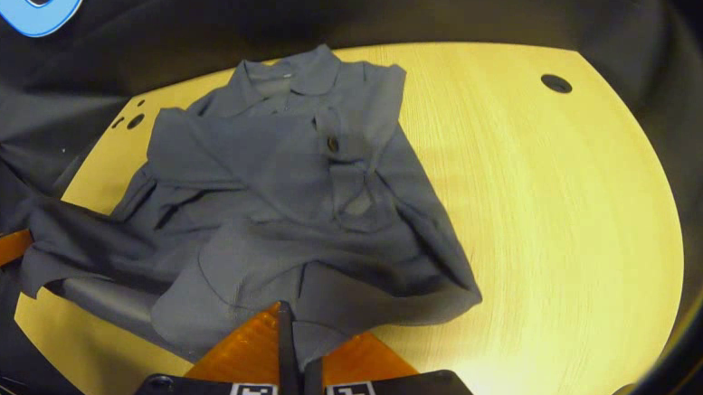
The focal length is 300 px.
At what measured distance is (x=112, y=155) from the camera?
48.1 cm

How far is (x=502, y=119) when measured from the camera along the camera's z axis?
0.337 m

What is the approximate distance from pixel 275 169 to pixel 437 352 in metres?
0.264

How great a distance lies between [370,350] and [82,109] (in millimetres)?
986

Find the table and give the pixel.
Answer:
[571,211]

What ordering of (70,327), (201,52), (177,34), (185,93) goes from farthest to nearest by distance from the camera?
(185,93)
(201,52)
(177,34)
(70,327)

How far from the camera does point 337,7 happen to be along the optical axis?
0.383 m

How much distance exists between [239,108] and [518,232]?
0.465m

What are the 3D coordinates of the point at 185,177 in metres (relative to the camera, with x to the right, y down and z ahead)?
(-0.205, -0.027, 0.321)

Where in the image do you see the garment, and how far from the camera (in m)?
(290, 202), 0.287 m

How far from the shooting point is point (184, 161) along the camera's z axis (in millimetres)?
333

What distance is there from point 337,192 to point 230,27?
413 mm

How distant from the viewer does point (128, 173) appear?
0.422m

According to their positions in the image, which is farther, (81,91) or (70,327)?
(81,91)

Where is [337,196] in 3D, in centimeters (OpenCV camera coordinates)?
(-1.2, -0.1, 27.2)

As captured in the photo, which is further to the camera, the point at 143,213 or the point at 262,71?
the point at 262,71

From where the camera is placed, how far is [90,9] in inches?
9.59

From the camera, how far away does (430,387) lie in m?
0.067

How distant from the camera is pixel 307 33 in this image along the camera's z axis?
0.448 meters
